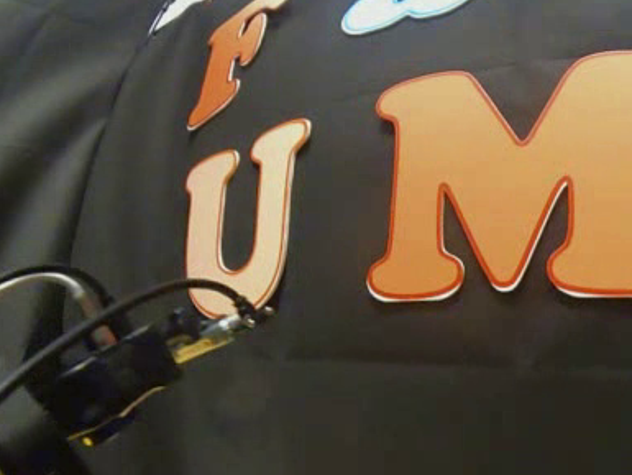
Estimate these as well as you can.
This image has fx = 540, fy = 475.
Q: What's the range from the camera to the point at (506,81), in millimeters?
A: 568 mm.
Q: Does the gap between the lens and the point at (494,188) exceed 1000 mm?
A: no
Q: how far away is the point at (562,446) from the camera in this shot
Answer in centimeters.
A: I'd say 44.4 cm.
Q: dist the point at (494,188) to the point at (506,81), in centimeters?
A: Around 15.4 cm, point to point.
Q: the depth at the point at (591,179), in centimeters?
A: Roughly 47.2 cm from the viewpoint.
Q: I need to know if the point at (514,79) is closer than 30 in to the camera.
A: yes
